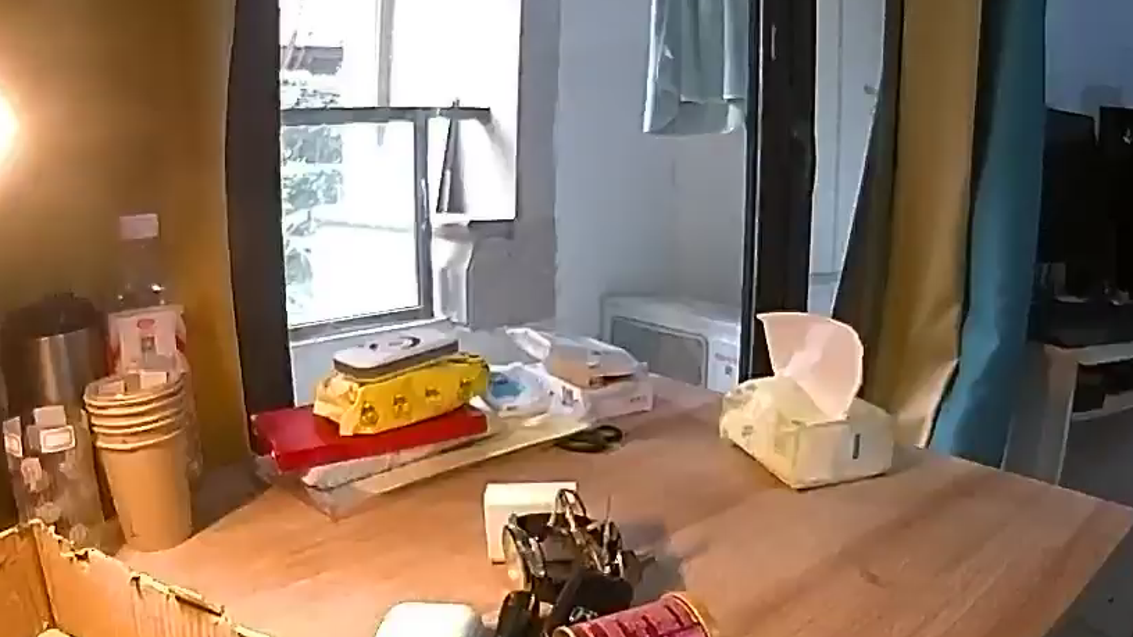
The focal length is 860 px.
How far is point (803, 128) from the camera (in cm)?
125.1
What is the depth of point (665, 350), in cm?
261.5
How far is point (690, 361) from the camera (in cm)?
254.4
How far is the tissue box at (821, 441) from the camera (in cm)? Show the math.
Real size ~ 14.2 cm
Opposite edges: (721, 412), (892, 463)
Size in pixels = sqrt((892 - 721)**2 + (463 - 412)**2) = 178 px
Distance from the camera = focal length * real size / size in pixels = 860 * 14.2 / 178 = 68.6 cm
